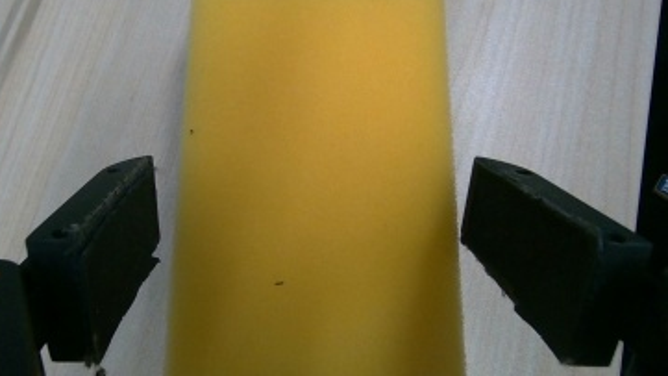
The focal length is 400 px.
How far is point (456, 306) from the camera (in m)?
0.093
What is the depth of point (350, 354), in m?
0.092
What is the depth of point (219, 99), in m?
0.104
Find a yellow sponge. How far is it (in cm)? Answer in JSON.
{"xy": [315, 278], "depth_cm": 9.5}
